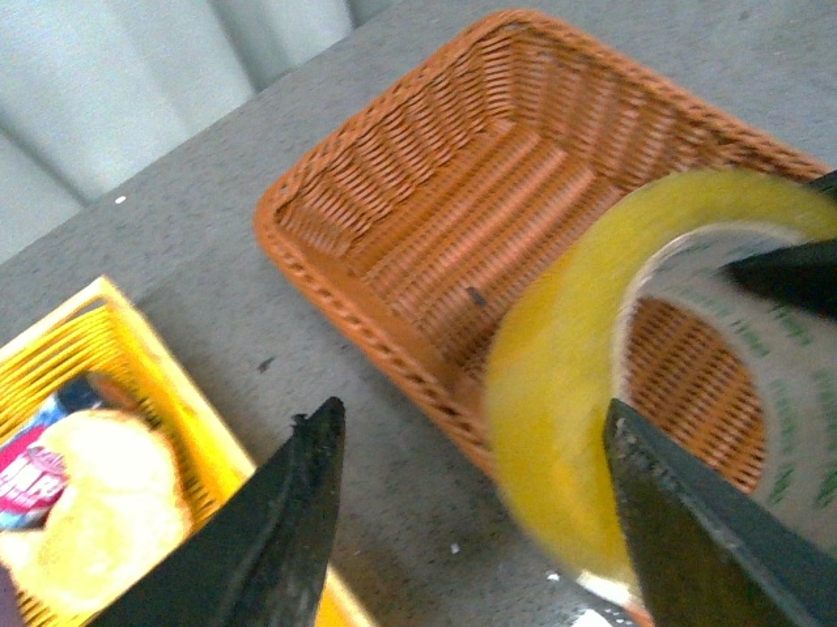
(1) How distant is the brown basket at pixel (413, 225) from the gripper fingertips (cm)?
Solution: 26.0 cm
